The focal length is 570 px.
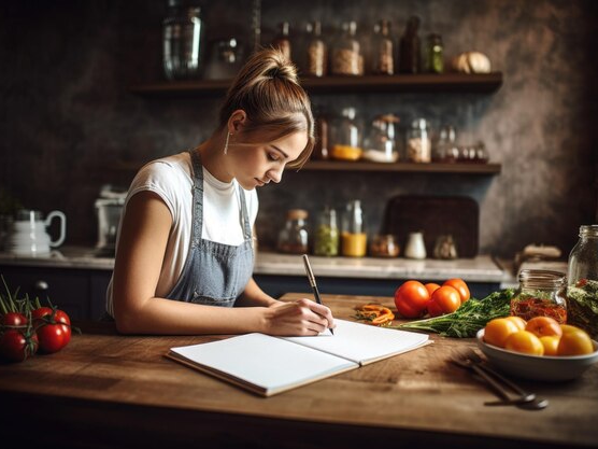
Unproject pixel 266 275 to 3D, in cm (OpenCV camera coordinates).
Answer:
(-17, 27, 301)

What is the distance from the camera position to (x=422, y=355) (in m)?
1.31

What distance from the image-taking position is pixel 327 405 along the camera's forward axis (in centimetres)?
100

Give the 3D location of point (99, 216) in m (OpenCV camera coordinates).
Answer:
(-1.22, -0.05, 3.48)

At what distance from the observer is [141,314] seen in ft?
4.81

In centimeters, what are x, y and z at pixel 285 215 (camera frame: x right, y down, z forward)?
(-9, -6, 371)

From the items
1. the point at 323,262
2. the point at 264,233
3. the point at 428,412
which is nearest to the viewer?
the point at 428,412

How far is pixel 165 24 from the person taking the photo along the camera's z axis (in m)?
3.67

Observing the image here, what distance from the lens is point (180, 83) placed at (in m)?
3.54

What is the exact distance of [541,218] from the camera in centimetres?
342

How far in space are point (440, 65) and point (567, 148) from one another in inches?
35.9

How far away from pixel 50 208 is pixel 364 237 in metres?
2.29

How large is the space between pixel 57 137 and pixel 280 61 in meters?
2.87

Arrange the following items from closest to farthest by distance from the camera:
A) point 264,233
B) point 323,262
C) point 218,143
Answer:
point 218,143 < point 323,262 < point 264,233

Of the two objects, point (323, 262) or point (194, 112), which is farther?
point (194, 112)

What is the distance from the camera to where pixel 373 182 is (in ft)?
11.9

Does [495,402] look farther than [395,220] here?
No

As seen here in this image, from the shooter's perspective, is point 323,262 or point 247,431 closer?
point 247,431

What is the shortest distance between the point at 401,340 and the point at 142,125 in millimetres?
3012

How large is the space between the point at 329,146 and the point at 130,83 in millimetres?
1523

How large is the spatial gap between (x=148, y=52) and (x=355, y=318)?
290cm

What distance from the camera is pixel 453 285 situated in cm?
176

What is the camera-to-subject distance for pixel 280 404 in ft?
3.30
